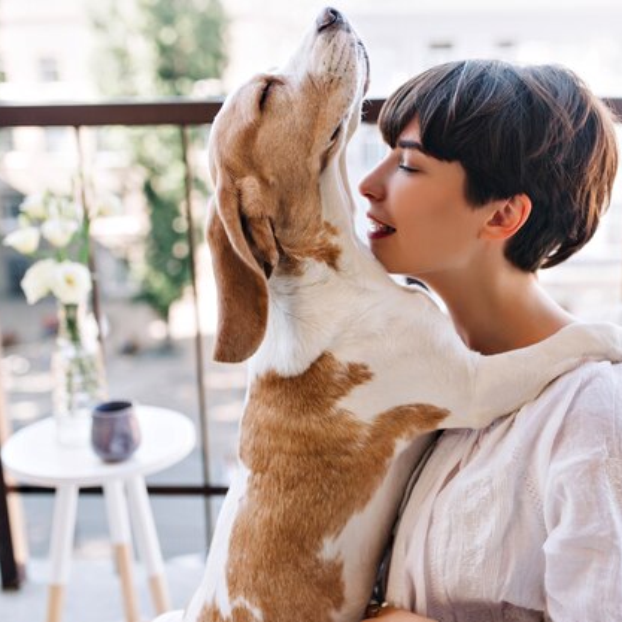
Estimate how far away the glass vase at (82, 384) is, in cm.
214.6
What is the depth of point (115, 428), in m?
1.976
